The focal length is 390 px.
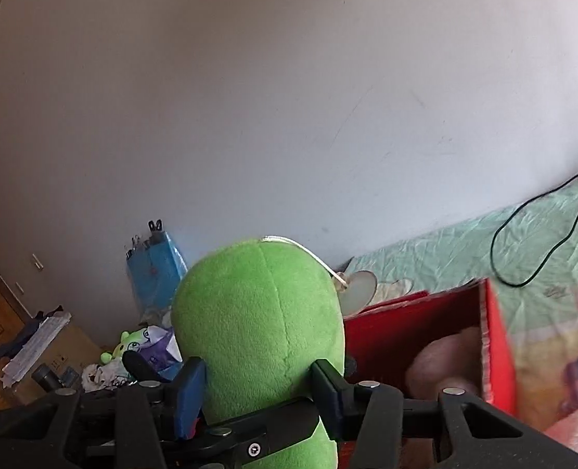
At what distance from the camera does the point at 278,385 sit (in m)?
0.128

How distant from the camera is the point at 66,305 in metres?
1.647

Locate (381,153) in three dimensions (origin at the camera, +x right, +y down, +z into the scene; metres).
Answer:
(0.156, -0.139, 0.635)

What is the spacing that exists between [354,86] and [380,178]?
164 mm

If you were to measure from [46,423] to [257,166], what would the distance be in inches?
28.11

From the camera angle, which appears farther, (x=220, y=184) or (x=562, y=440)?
(x=220, y=184)

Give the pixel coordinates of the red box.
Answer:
(497,350)

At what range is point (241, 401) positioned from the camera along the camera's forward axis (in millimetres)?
127

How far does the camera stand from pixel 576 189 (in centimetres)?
47.0

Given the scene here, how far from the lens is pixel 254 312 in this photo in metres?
0.133

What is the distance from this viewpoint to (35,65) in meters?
0.861

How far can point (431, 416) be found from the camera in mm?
82

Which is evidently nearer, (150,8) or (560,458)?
(560,458)

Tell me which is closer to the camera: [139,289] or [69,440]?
[69,440]

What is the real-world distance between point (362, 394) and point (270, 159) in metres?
0.672

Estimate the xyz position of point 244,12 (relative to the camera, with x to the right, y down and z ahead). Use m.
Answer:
(-0.069, -0.385, 0.590)

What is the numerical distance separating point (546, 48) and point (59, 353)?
1.492 metres

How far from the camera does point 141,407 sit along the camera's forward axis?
7.6 cm

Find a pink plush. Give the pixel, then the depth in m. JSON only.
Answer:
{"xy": [438, 362], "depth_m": 0.237}
